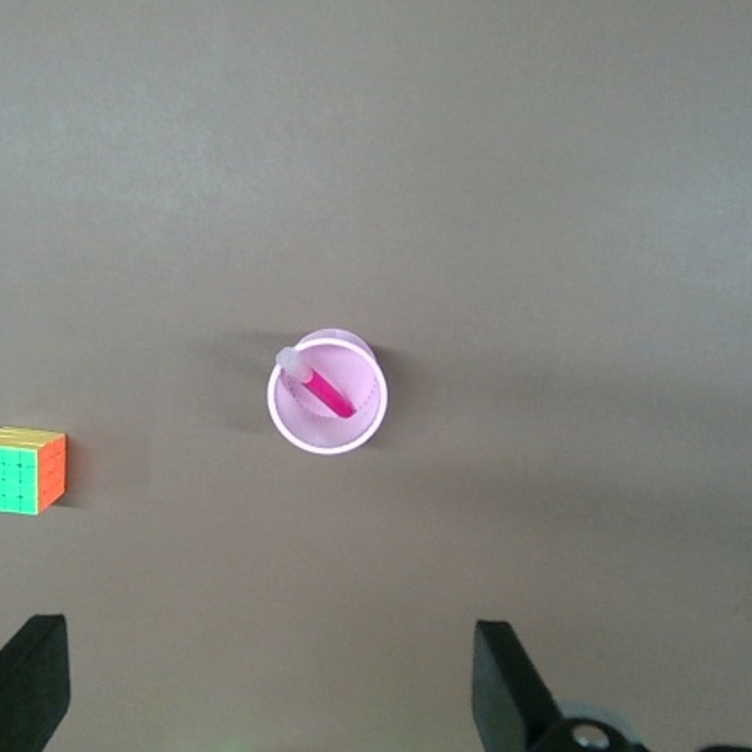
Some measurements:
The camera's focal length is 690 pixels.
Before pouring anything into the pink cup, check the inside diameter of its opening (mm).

83 mm

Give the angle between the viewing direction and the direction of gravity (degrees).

10°

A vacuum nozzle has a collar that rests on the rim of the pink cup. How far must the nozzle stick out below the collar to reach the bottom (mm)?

83 mm

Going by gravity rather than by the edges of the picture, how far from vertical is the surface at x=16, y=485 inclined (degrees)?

90°

